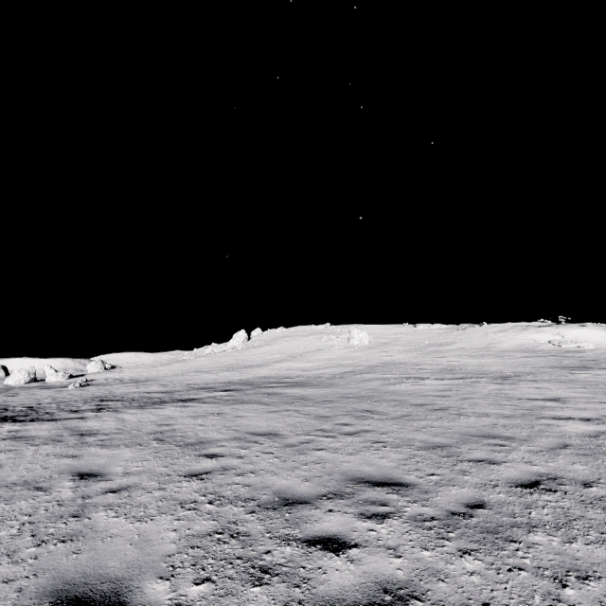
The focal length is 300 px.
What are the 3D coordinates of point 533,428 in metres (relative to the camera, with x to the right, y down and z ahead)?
(6.22, 3.39, 8.18)

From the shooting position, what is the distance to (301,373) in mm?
26672

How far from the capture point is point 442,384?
53.3 feet

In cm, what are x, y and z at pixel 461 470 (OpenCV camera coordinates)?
(295, 311, 563)

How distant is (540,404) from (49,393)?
3287 cm

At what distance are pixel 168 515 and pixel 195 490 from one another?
2.70 feet

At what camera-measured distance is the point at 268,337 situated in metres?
57.6

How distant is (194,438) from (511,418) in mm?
9422

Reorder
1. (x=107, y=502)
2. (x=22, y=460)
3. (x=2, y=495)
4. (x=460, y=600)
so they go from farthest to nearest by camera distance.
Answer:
(x=22, y=460) > (x=2, y=495) > (x=107, y=502) > (x=460, y=600)

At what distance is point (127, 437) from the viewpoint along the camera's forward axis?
8.67 metres

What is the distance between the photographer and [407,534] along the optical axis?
373 cm

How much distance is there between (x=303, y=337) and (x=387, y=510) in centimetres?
4815

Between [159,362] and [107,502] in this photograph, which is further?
[159,362]

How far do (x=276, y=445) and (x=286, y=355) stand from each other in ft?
110

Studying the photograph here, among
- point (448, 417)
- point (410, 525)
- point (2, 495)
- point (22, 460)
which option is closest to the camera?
point (410, 525)

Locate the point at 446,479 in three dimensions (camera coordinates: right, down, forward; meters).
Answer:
(2.49, 3.06, 5.26)

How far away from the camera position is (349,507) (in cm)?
443

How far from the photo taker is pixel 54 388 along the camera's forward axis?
30.0 m

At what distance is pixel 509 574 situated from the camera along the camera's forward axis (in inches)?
119

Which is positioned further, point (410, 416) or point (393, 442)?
point (410, 416)

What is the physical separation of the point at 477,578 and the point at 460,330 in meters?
44.0

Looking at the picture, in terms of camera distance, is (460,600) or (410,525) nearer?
(460,600)

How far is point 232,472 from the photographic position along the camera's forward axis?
5.87 m
